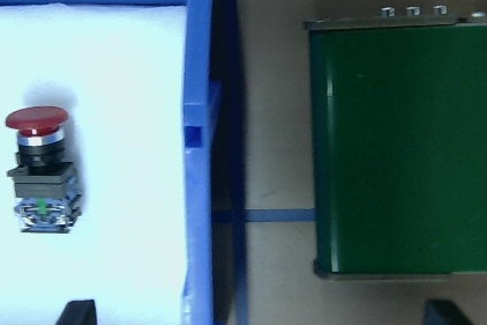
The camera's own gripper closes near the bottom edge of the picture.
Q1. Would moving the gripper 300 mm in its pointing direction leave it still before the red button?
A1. nope

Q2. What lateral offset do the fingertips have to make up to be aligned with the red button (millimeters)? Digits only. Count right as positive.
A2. -127

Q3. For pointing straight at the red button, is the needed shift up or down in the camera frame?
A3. up

